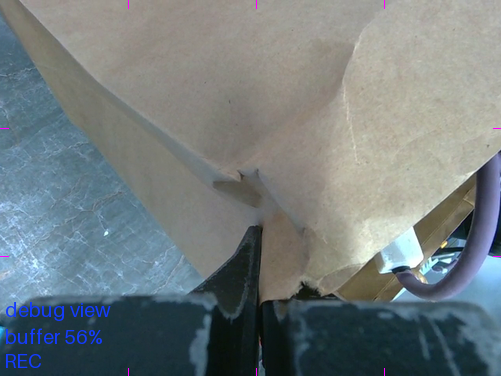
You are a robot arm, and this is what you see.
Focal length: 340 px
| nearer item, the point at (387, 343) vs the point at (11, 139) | the point at (387, 343) |
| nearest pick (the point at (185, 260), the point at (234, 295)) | the point at (234, 295) |
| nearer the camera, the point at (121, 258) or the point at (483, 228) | the point at (483, 228) |
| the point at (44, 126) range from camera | 11.9 in |
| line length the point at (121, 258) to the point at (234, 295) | 11.6 in |
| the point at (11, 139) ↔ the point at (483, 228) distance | 13.4 in |
